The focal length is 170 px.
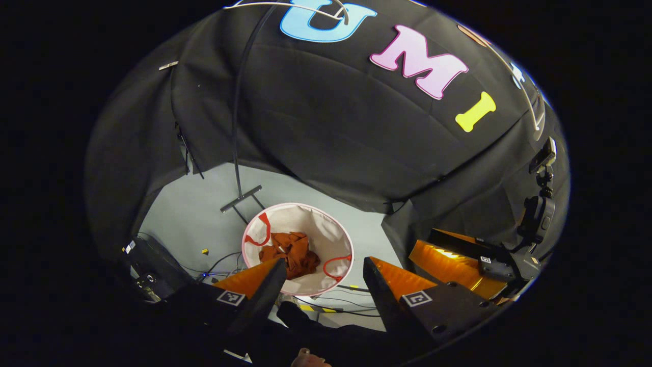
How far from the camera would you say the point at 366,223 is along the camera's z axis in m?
1.213

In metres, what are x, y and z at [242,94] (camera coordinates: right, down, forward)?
(-0.376, -0.473, 0.555)

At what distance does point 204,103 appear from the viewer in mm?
570

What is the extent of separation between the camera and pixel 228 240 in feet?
2.677

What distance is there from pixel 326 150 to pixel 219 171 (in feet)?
2.788

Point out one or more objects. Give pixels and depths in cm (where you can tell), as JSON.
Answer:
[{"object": "laundry hamper", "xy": [326, 229]}, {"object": "pale grey floor", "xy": [203, 203], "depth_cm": 88.5}, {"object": "clothes", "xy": [293, 253], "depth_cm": 78.0}, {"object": "black stand pole", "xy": [234, 127], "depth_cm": 48.4}]

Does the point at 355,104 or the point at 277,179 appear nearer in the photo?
the point at 355,104

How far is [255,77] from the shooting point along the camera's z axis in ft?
1.557

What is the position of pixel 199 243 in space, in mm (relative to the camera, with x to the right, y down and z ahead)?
(-776, 400, 722)

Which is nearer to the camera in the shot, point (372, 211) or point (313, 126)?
point (313, 126)

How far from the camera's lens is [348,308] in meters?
0.733

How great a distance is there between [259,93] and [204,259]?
3.464 feet

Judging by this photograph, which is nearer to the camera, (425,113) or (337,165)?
(425,113)

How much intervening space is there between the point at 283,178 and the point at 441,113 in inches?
43.37

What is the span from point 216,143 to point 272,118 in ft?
1.560

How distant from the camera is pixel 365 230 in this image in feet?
3.867

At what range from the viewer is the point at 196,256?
66.5cm

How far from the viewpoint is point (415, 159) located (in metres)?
0.754
